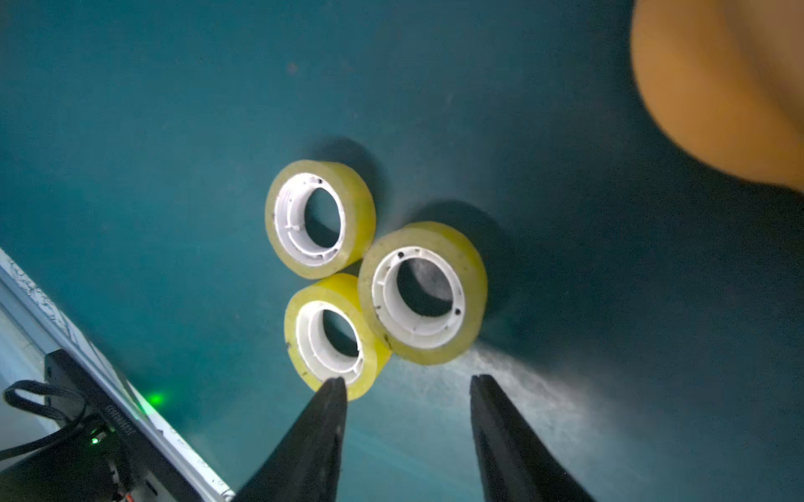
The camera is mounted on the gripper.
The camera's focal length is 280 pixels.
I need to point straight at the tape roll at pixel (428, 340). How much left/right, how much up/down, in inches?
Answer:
0.4 right, 0.5 up
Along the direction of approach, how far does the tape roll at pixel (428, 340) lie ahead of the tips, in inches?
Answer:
0.6
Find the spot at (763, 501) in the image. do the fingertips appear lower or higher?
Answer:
higher
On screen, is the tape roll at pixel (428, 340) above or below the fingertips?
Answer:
above
